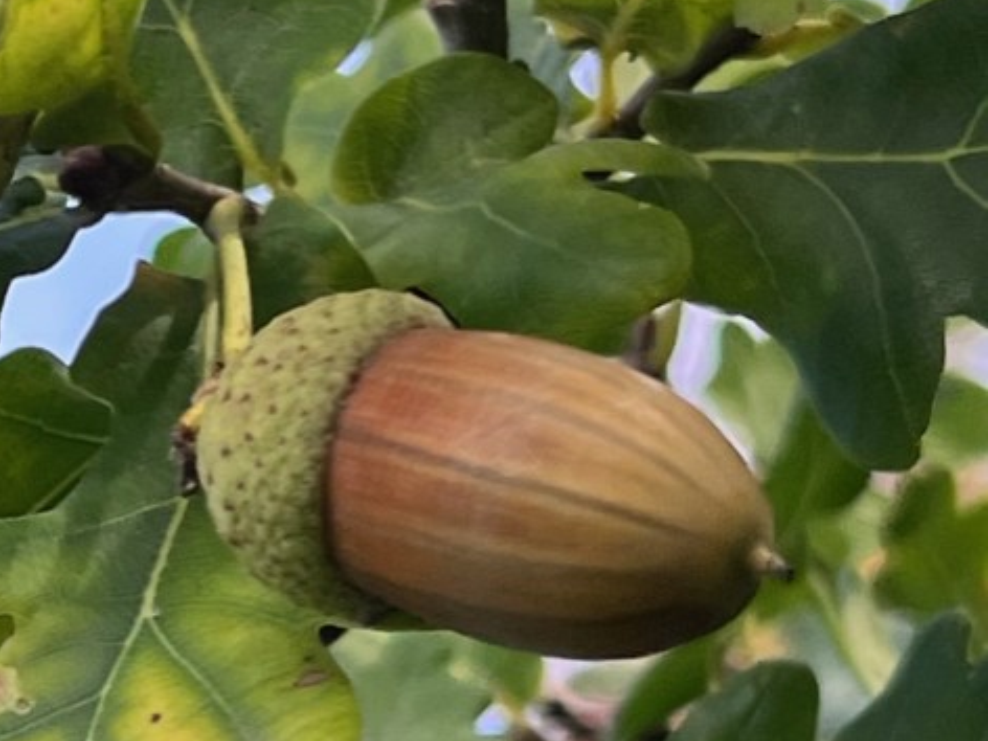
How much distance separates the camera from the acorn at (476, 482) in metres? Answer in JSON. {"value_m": 0.161}
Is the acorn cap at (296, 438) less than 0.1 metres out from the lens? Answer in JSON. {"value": false}
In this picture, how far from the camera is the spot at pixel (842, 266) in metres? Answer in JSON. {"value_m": 0.182}
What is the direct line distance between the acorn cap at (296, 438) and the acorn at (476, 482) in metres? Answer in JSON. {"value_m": 0.012}
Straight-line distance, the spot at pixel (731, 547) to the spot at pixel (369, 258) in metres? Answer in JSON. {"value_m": 0.033}
